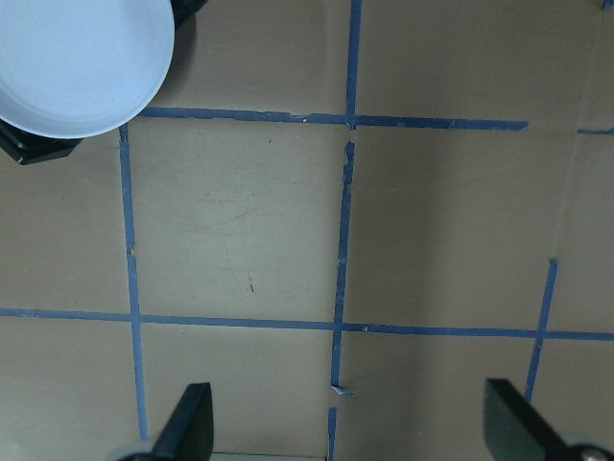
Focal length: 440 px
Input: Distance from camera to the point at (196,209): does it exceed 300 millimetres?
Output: yep
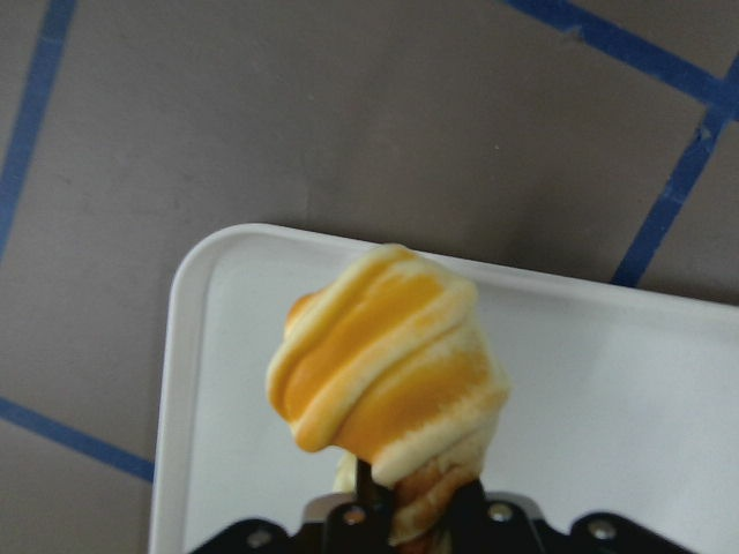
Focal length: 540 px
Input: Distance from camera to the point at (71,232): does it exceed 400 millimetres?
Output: nope
